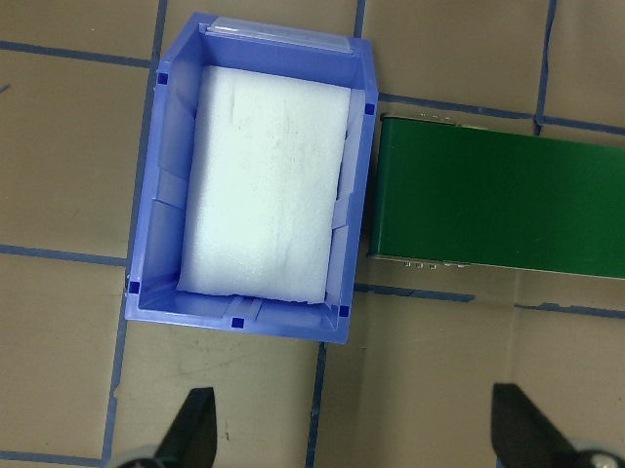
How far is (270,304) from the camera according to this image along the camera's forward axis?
1.650ft

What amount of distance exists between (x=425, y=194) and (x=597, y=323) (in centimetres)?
30.4

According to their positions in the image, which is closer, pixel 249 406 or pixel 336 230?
pixel 336 230

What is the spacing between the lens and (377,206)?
0.493 m

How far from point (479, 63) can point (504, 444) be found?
54.1cm

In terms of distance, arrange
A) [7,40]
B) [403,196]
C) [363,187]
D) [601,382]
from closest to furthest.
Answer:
[363,187]
[403,196]
[7,40]
[601,382]

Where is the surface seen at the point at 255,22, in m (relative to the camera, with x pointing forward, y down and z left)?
(0.509, -0.240, 0.067)

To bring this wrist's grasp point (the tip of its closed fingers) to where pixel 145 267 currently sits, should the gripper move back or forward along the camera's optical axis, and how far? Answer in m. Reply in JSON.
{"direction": "forward", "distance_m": 0.251}

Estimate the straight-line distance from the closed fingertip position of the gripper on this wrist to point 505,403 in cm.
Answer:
5.1

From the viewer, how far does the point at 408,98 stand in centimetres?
56.5

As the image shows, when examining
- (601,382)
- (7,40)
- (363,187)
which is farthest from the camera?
(601,382)

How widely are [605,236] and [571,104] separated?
185mm

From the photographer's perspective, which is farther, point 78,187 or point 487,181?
point 78,187

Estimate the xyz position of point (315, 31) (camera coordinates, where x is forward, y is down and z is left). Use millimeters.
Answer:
(515, -232, -1)

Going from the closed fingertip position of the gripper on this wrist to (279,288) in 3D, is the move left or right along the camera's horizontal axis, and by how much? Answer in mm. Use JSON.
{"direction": "left", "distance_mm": 53}

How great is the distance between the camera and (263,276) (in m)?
0.517

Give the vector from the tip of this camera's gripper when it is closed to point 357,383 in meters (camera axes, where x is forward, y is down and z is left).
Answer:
(0.395, 0.124, -0.040)

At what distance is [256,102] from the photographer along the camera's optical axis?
0.521m

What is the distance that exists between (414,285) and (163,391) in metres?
0.329

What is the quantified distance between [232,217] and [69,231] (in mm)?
196

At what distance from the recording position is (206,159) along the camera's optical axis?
1.685ft

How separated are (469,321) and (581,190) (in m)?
0.200

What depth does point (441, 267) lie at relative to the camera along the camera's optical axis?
0.566 m

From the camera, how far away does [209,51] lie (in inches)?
19.72

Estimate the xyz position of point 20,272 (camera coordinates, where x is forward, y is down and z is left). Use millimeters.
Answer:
(526, 43, 344)

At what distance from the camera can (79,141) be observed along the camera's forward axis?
53.4cm
